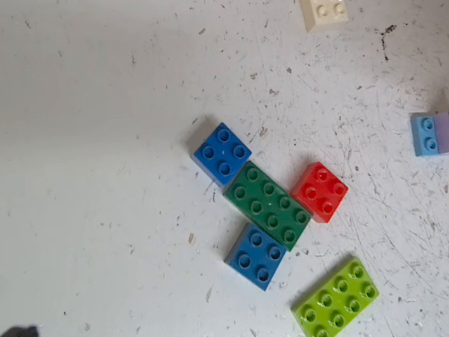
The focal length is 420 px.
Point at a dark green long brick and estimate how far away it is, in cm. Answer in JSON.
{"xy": [276, 212], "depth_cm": 31.3}
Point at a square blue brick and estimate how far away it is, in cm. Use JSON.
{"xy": [221, 154], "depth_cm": 30.7}
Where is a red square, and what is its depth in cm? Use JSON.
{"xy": [318, 191], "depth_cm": 32.2}
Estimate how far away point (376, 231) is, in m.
0.34
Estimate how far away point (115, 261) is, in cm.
29.4
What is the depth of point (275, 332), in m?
0.31
